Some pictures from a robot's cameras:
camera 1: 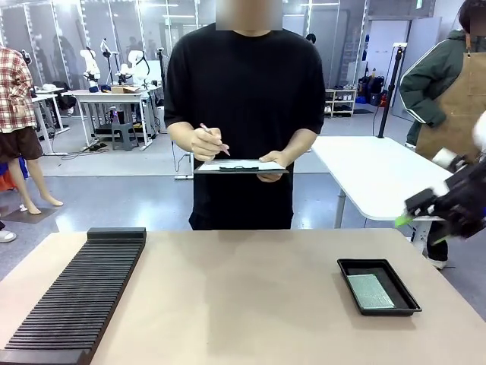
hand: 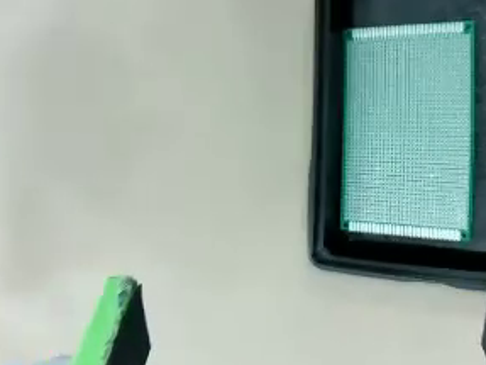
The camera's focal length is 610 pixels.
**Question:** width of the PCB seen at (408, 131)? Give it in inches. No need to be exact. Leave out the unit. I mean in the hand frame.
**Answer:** 3

